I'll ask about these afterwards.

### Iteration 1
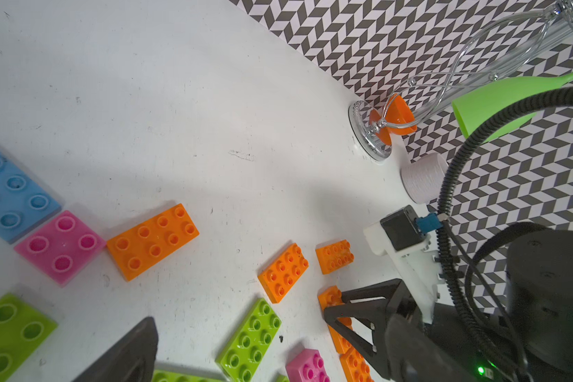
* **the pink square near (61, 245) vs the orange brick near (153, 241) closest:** the pink square

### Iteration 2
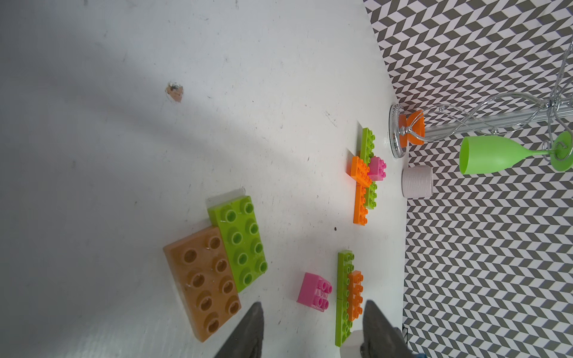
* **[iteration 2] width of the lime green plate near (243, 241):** 2.9 centimetres
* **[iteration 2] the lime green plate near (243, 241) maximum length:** 6.6 centimetres
